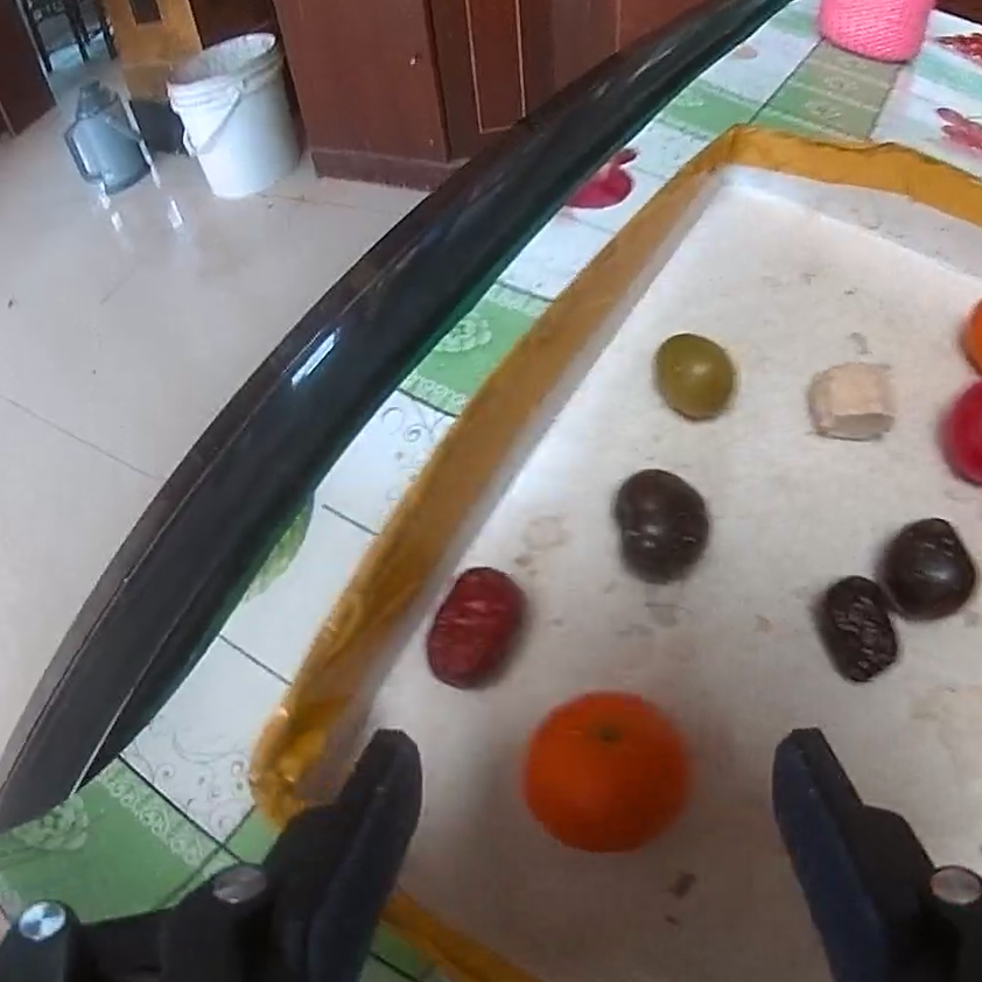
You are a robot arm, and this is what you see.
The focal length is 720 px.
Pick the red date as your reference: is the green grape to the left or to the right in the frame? right
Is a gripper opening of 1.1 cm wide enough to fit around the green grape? no
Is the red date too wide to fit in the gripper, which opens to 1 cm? yes
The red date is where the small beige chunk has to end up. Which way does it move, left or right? left
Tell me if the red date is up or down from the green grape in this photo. down
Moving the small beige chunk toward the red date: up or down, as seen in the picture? down
